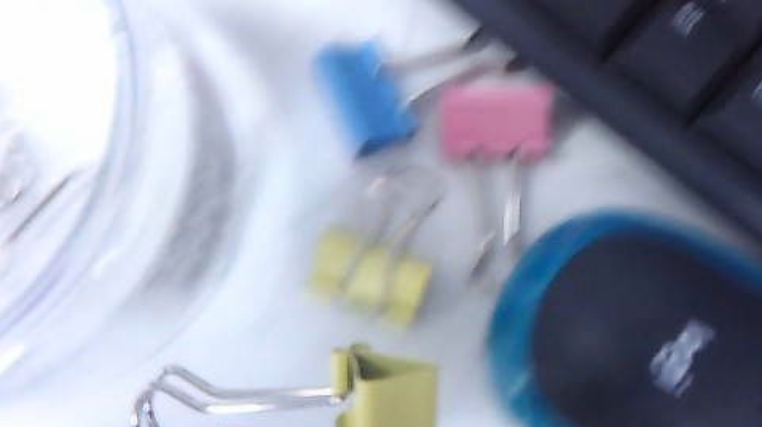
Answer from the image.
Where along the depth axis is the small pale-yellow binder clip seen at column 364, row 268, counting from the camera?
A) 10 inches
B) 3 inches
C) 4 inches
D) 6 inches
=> D) 6 inches
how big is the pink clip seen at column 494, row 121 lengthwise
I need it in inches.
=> 1 inch
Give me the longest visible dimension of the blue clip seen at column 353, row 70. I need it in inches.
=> 1 inch
